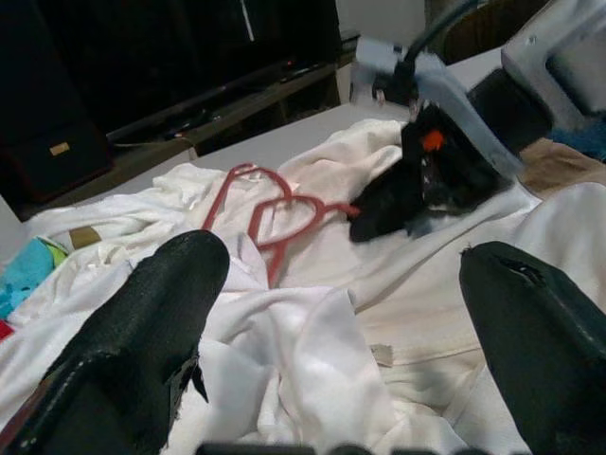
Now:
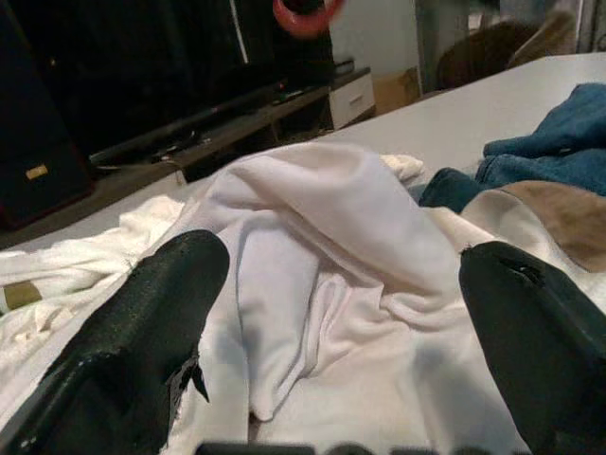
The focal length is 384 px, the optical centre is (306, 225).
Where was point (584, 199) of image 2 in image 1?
[544, 142]
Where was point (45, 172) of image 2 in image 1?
[68, 148]
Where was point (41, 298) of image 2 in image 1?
[100, 239]
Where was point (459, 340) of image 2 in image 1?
[439, 243]
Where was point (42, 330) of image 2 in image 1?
[105, 262]
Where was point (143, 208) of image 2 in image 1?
[171, 172]
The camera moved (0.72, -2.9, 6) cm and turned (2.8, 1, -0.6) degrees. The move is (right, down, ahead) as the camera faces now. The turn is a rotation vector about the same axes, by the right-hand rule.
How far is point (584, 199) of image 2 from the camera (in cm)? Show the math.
In image 1: (544, 142)
Lens distortion: small
Corrected for the turn = (544, 142) rotated by (-2.8, -1, 0.6) degrees = (533, 165)
Shift in x = 533 - 584 = -51 px
Pixels from centre = 533 - 306 = 227 px
Depth = (focal length * move right - pixels from centre * move ahead) / shift = (384 * 0.72 - 227 * 6) / (-51) = (276.48 - 1362) / (-51) = -1085.52 / (-51) = 21.3 cm
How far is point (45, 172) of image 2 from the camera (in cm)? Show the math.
In image 1: (68, 148)
Lens distortion: small
Corrected for the turn = (68, 148) rotated by (-2.8, -1, 0.6) degrees = (61, 164)
Shift in x = 61 - 45 = 16 px
Pixels from centre = 61 - 306 = -245 px
Depth = (focal length * move right - pixels from centre * move ahead) / shift = (384 * 0.72 - (-245) * 6) / 16 = (276.48 - (-1470)) / 16 = 1746.48 / 16 = 109.2 cm
